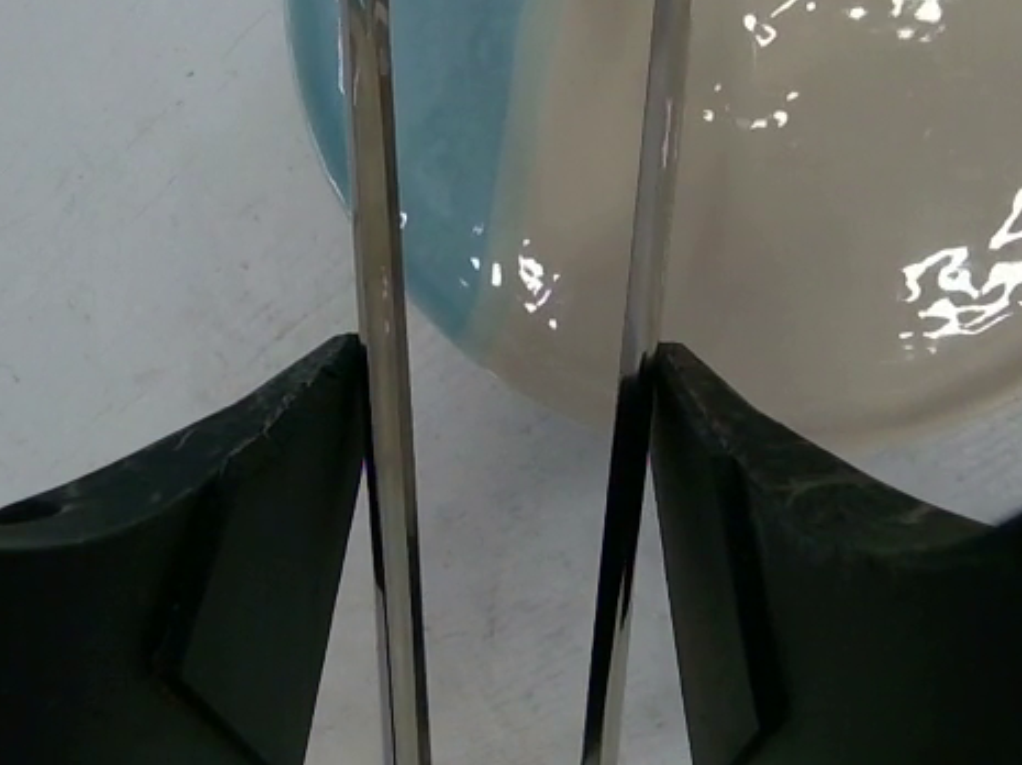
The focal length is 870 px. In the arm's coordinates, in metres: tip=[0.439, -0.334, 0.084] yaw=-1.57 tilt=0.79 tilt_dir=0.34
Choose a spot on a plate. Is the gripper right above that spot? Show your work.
Plate: pixel (972, 113)
Spot straight below the gripper: (600, 297)
Gap right in the picture ≈ 0.078 m
Gap up in the picture ≈ 0.043 m
Picture right, in the arm's axes = (cos(yaw), sin(yaw)) = (cos(-1.57), sin(-1.57)) = (0.001, -1.000)
Picture up, in the arm's axes = (-sin(yaw), cos(yaw)) = (1.000, 0.001)
Move = gap right · picture right + gap up · picture up = 0.078 · (0.001, -1.000) + 0.043 · (1.000, 0.001) = (0.043, -0.078) m
New position = tip + move = (0.439, -0.334) + (0.043, -0.078) = (0.482, -0.412) m
Distance to move = √(0.043² + (-0.078)²) = 0.089 m
Lined up (within 0.02 m)? 0.089 ≥ 0.02, so no
